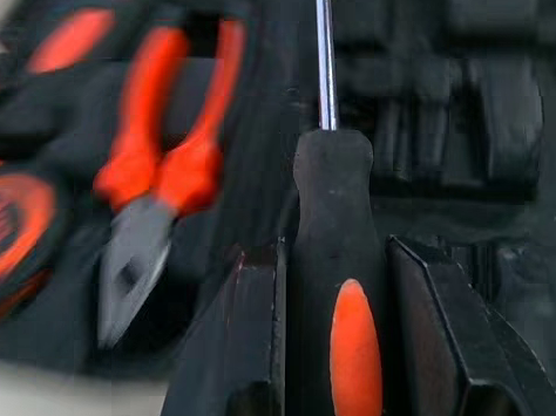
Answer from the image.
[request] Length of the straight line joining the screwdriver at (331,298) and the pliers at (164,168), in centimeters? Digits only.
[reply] 9.8
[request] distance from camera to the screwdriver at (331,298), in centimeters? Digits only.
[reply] 7.8
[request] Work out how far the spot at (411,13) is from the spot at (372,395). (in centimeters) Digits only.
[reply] 17.4
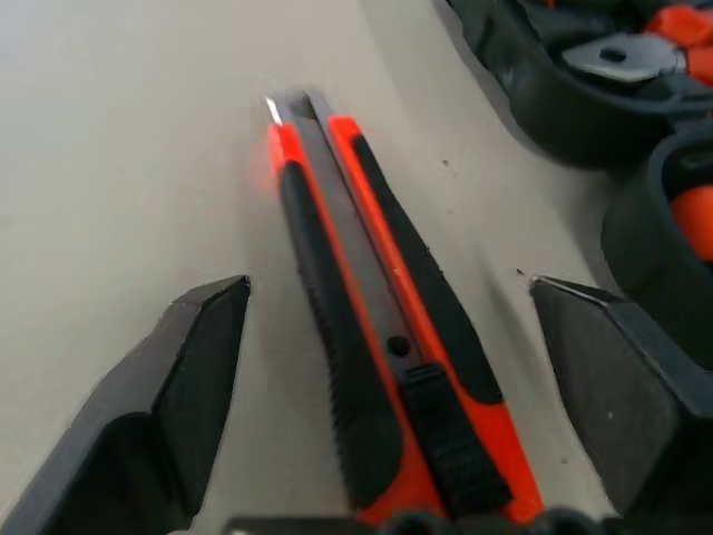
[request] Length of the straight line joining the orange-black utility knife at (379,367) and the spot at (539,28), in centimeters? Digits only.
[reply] 12.7
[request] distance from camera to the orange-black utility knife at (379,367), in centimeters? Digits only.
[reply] 9.5
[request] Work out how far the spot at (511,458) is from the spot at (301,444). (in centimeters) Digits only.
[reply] 4.4
